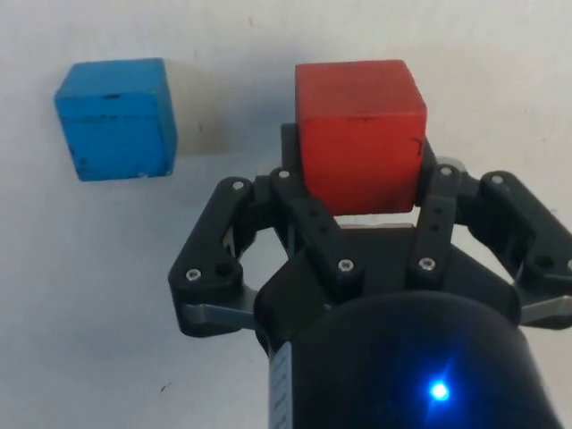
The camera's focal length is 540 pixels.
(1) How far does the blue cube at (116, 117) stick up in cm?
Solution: 5.2
